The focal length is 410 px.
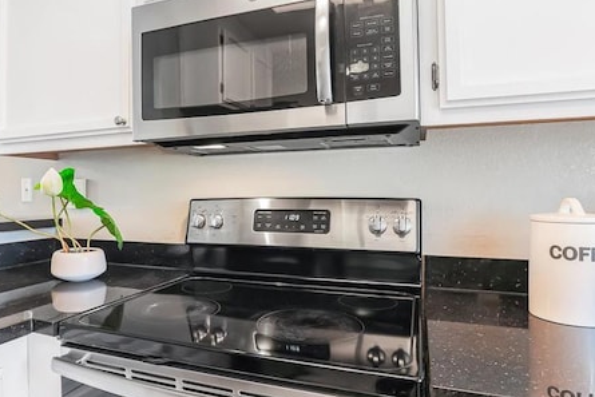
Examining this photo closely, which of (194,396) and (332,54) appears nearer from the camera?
(194,396)

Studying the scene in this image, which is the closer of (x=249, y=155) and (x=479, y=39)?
(x=479, y=39)

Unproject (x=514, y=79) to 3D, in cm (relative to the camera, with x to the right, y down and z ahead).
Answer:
(46, -26, 93)

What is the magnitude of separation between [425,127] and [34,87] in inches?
49.1

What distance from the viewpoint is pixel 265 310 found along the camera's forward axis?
3.40 feet

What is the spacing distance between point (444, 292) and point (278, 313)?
0.51m

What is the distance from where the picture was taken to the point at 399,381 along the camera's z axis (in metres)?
0.66

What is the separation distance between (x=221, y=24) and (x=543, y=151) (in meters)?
0.93

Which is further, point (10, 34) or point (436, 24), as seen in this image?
point (10, 34)

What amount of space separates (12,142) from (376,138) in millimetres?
1236

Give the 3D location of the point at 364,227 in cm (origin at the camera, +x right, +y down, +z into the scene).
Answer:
(19, 9, 123)

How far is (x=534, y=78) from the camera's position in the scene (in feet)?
3.01

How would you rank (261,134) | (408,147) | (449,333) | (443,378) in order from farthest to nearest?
(408,147), (261,134), (449,333), (443,378)

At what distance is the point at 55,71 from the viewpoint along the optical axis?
128cm

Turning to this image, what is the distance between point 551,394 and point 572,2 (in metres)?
0.77

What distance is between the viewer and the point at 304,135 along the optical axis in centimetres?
111

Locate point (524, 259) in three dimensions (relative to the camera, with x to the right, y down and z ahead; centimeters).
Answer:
(62, 17, 120)

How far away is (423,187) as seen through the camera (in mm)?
1264

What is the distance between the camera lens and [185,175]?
149 cm

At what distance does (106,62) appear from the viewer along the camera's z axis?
1.22 meters

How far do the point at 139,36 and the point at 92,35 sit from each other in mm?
227

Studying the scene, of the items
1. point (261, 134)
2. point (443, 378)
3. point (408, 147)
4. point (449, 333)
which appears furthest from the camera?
point (408, 147)

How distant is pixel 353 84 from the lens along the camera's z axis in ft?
3.12
